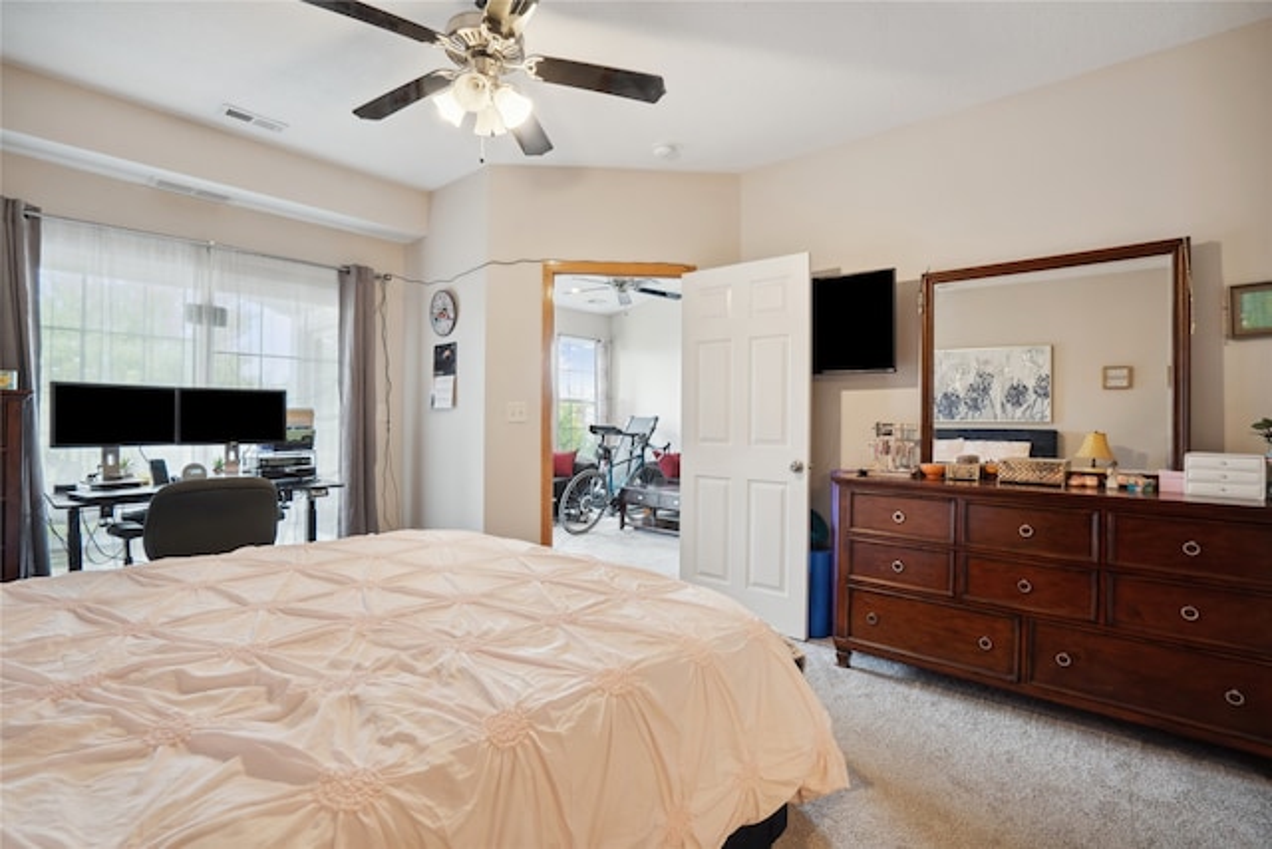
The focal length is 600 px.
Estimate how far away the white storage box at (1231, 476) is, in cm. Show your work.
Endpoints: (1183, 475), (1268, 478)
True size ~ 29.5 cm
Apparent size = sqrt((1268 - 1183)**2 + (478 - 475)**2) = 85 px
Distance = focal length * true size / apparent size = 600 * 29.5 / 85 = 208.2 cm
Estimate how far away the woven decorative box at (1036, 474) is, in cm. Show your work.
Endpoints: (996, 469), (1066, 474)
True size ~ 30.1 cm
Apparent size = sqrt((1066 - 996)**2 + (474 - 469)**2) = 70 px
Distance = focal length * true size / apparent size = 600 * 30.1 / 70 = 258.0 cm
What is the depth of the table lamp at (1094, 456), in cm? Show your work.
Endpoints: (1095, 430), (1095, 487)
True size ~ 24.9 cm
Apparent size = 487 - 430 = 57 px
Distance = focal length * true size / apparent size = 600 * 24.9 / 57 = 262.1 cm
